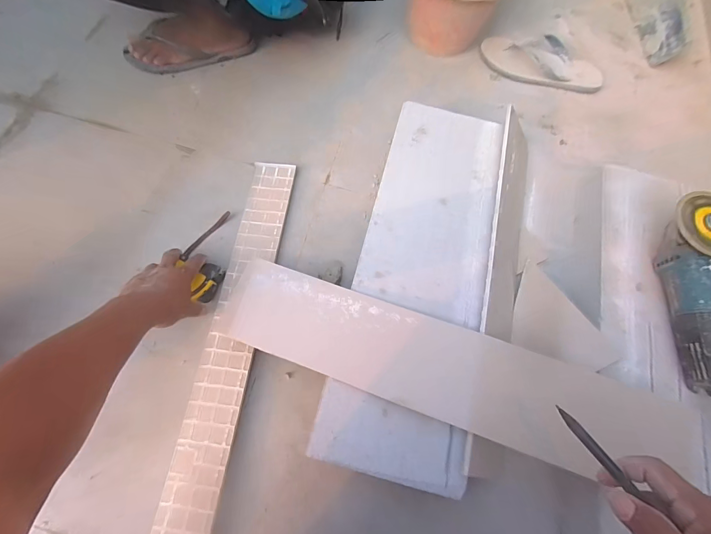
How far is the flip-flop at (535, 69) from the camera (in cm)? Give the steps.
Endpoints: (479, 51), (600, 71)
Actual size ≈ 27.6 cm
Apparent size = √((600 - 479)² + (71 - 51)²) = 123 px
Focal length ≈ 340 px
Distance = focal length × actual size / apparent size = 340 × 27.6 / 123 = 76.3 cm
